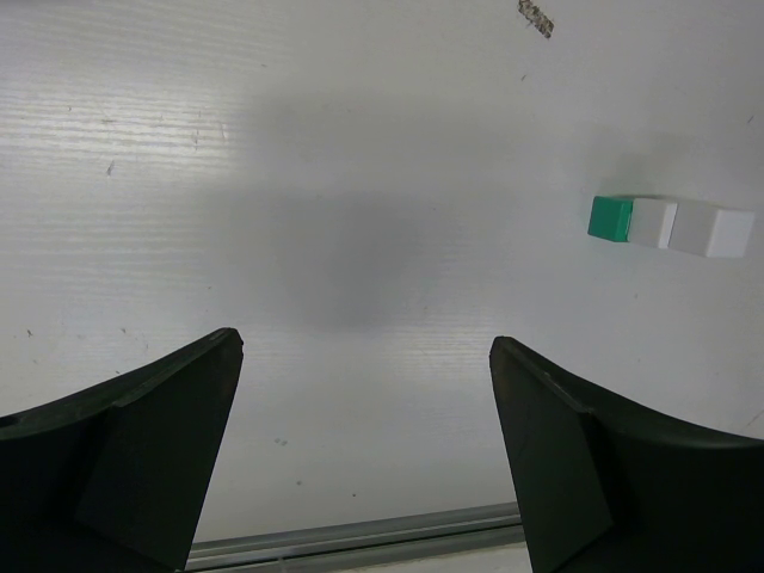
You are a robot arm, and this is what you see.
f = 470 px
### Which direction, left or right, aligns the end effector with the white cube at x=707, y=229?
Right.

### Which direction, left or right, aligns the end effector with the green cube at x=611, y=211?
Right.

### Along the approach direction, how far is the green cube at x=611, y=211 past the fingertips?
6.9 inches.

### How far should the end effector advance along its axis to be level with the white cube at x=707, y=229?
5.0 inches.

